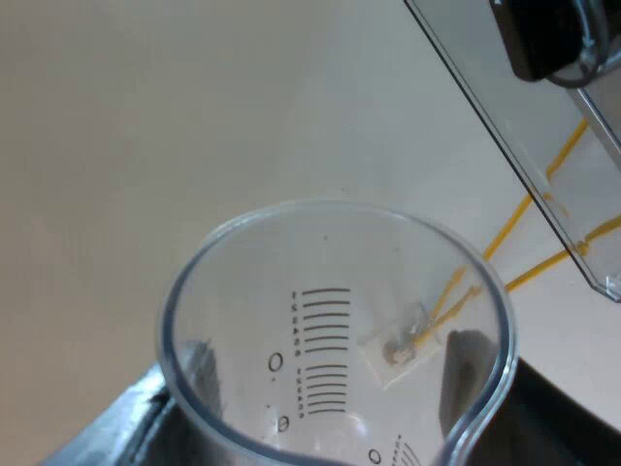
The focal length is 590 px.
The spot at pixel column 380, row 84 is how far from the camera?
The camera sees the spot at pixel column 380, row 84 at a depth of 84.7 cm.
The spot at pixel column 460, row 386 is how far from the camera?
The camera sees the spot at pixel column 460, row 386 at a depth of 11.1 cm.
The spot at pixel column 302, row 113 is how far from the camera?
The camera sees the spot at pixel column 302, row 113 at a depth of 83.1 cm.
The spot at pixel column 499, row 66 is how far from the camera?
The camera sees the spot at pixel column 499, row 66 at a depth of 15.6 cm.
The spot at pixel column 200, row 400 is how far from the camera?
The camera sees the spot at pixel column 200, row 400 at a depth of 10.1 cm.
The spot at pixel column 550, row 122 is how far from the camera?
The camera sees the spot at pixel column 550, row 122 at a depth of 15.4 cm.
